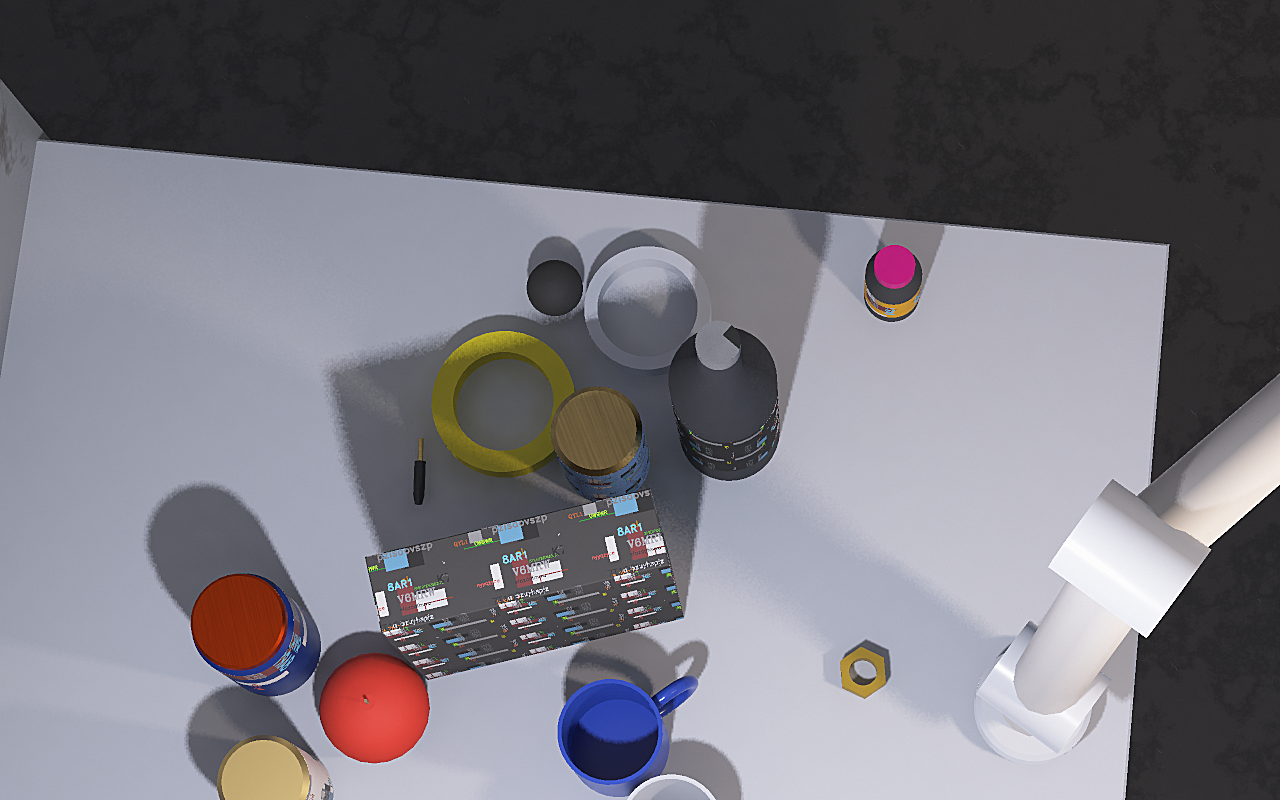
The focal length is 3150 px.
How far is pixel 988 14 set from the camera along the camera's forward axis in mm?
3156

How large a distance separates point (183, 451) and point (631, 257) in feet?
1.22

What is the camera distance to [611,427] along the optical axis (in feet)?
7.41

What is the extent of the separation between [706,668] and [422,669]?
0.21 m

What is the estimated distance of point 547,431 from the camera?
2.36 meters

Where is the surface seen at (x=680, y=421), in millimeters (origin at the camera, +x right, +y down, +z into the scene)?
(29, 15, 2231)

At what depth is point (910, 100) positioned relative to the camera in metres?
3.14

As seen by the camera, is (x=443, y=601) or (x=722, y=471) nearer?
(x=443, y=601)

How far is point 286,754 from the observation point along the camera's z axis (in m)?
2.22

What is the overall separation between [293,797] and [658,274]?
1.620 feet

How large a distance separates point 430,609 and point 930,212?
1150mm

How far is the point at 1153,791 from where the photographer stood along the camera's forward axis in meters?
2.99

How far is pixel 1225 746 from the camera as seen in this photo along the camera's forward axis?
2.99 metres

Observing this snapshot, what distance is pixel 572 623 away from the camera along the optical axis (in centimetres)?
224.7

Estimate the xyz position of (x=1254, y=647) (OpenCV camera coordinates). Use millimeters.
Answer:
(588, 237, 3012)

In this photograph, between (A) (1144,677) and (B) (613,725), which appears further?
(A) (1144,677)

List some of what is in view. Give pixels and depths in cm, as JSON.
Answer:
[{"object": "box", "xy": [526, 586], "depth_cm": 210.0}]

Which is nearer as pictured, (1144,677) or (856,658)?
(856,658)
